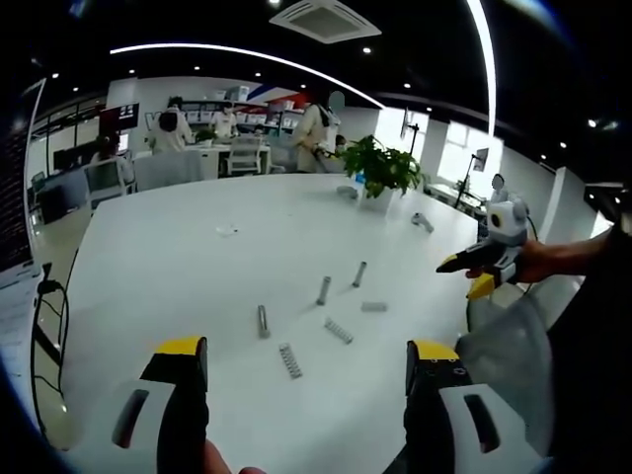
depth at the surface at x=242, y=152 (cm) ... 280.0
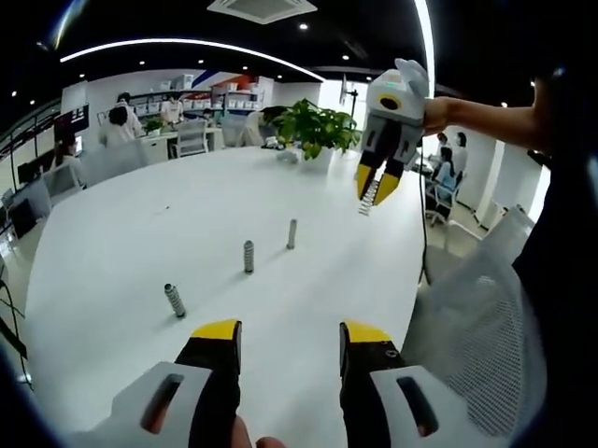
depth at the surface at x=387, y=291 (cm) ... 30.4
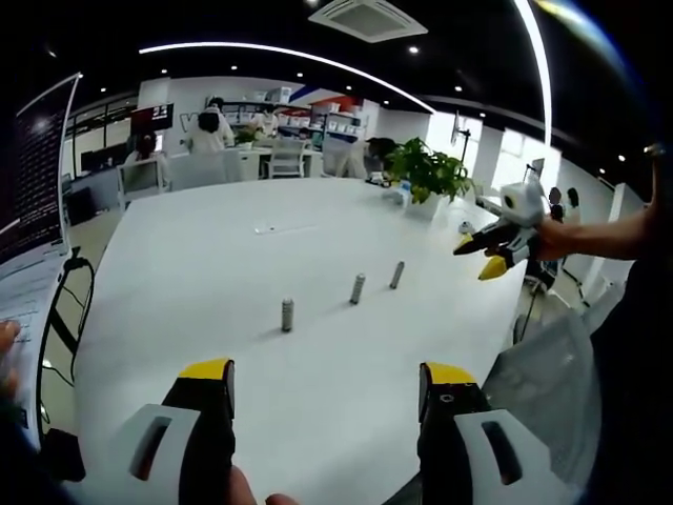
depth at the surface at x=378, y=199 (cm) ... 105.8
